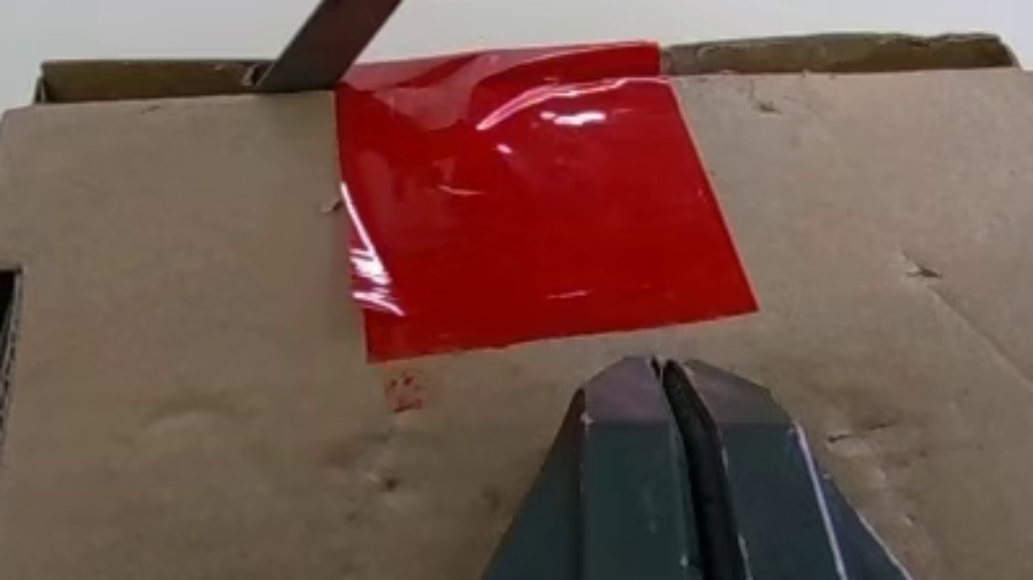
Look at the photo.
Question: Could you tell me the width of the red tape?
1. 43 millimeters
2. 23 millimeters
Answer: 1. 43 millimeters

